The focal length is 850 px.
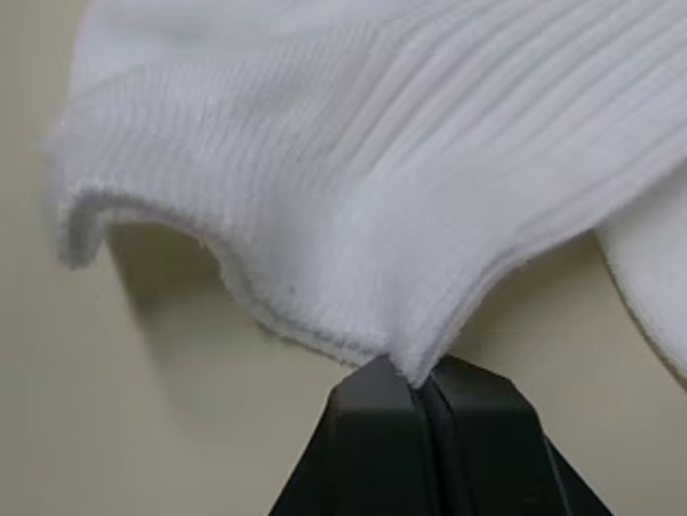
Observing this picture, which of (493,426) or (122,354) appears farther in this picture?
(122,354)

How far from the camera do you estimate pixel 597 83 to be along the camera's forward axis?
4.20 inches

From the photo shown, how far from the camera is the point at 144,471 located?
9.7 cm

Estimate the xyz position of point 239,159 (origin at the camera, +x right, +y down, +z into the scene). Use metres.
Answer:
(-0.012, -0.012, 0.102)

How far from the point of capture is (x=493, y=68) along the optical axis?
10.9 centimetres

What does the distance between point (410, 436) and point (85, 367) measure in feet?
0.151

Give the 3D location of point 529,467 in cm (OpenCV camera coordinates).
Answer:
(1.7, 1.9, 7.5)

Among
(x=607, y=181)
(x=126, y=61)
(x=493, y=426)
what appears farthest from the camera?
(x=126, y=61)

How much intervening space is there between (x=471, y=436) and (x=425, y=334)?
19 mm

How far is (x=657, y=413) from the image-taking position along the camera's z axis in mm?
91

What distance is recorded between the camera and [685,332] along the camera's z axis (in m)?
0.094

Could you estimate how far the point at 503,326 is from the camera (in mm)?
97

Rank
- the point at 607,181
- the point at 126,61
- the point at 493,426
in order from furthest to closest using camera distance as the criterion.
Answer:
the point at 126,61 > the point at 607,181 > the point at 493,426

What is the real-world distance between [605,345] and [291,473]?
0.038 meters

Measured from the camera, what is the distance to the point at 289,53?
4.29 inches

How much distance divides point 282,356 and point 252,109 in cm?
3.0

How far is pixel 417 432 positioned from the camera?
0.078 metres

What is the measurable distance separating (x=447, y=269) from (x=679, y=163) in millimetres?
32

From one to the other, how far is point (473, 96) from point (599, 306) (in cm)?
3.1

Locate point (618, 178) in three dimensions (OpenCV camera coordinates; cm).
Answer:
(3.3, -0.9, 10.1)

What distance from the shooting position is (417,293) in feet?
0.320

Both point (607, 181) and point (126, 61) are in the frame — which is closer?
point (607, 181)
